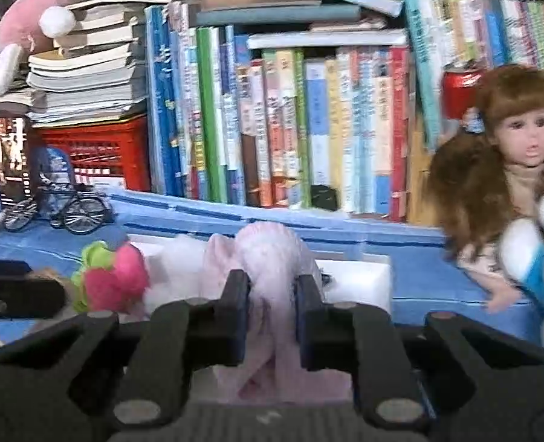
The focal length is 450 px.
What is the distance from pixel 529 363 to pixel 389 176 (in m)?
0.531

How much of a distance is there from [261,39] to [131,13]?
19.4 cm

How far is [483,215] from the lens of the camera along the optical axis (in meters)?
0.430

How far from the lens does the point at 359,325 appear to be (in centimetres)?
9.0

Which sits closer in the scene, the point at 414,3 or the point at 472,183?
the point at 472,183

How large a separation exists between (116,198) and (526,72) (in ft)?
1.841

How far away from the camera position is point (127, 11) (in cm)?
56.0

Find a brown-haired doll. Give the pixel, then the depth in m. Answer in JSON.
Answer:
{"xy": [511, 176], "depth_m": 0.421}

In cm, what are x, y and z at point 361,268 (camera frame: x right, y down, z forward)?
(8.9, 4.8, 44.8)

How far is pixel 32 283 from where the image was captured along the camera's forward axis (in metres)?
0.176

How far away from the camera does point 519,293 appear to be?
39.8cm

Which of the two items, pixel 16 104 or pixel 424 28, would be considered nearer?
pixel 424 28

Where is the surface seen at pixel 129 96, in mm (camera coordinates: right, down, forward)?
(-192, -164, 565)

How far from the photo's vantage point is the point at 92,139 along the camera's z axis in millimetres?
623

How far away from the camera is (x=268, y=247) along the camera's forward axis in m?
0.142

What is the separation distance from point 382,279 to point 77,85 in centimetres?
48.2

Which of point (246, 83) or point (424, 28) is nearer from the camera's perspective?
point (424, 28)

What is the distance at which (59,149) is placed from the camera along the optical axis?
0.651m
